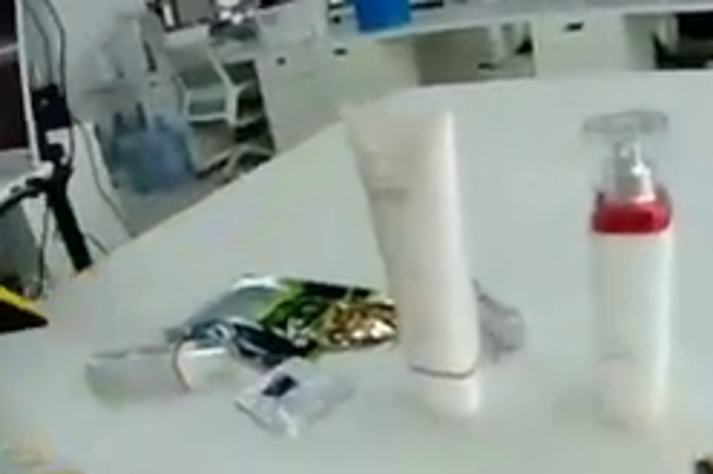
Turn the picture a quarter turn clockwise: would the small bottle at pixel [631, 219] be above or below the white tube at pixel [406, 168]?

below

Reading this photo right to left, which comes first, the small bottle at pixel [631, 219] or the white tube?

the small bottle

